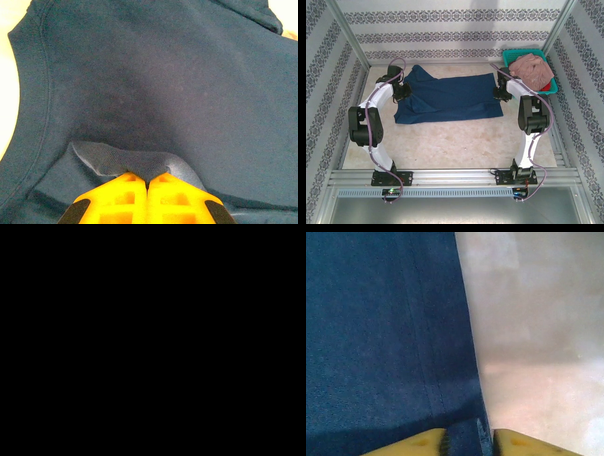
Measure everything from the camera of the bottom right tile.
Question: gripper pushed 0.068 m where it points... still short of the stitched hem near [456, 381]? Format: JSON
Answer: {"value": false}

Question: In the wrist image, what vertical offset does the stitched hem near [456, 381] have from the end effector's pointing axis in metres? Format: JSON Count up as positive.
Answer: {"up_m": 0.004}

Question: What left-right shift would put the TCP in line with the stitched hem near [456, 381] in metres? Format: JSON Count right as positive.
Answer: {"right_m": -0.006}

